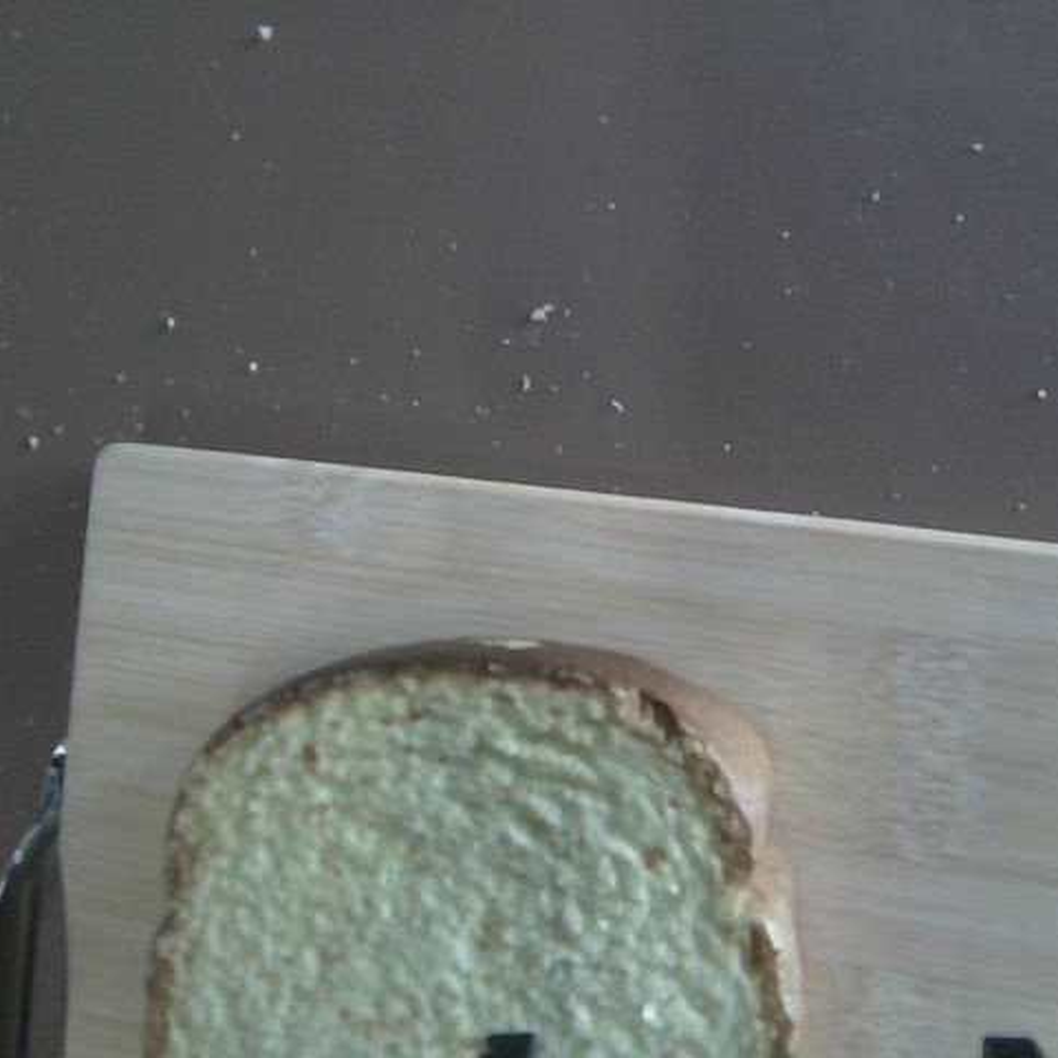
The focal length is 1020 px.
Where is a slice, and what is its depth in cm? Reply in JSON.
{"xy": [439, 847], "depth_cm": 16.8}
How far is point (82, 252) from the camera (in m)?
0.217
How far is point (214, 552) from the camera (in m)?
0.195
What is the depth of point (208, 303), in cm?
21.2
